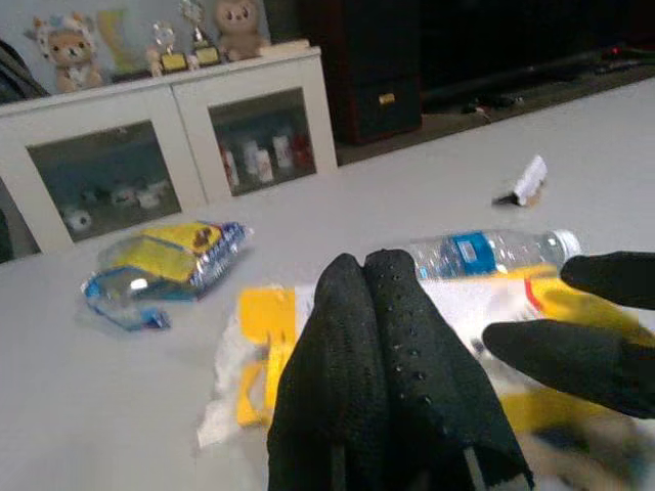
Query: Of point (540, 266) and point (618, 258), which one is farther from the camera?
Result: point (540, 266)
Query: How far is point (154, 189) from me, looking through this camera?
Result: about 0.93m
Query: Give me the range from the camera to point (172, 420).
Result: about 0.24m
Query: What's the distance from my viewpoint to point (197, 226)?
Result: about 0.40m
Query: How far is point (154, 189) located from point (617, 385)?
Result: about 0.94m
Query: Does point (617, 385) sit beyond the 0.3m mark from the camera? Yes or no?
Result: no
